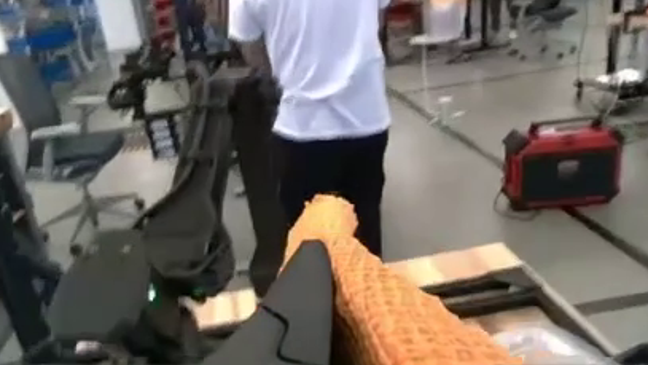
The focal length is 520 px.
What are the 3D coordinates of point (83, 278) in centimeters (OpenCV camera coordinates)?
(-15.5, 6.2, 32.1)

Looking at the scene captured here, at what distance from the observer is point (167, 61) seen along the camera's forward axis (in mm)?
2313

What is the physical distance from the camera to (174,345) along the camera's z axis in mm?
351

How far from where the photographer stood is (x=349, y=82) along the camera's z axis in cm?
135.8

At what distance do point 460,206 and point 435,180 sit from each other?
15.12 inches

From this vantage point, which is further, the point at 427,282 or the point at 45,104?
the point at 45,104

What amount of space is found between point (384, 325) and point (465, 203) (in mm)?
2971

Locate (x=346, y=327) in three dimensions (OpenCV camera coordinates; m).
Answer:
(0.004, 0.024, 0.086)

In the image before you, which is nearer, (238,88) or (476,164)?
(238,88)

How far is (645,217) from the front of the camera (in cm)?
257.3

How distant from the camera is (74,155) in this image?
2717mm

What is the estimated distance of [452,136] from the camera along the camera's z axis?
12.931 feet

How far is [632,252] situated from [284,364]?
2.621 metres

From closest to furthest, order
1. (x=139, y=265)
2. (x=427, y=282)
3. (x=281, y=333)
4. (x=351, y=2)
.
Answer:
(x=281, y=333), (x=139, y=265), (x=427, y=282), (x=351, y=2)

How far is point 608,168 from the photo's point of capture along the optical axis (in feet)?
8.845

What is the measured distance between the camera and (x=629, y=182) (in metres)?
2.925

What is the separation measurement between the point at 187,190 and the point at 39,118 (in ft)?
8.947

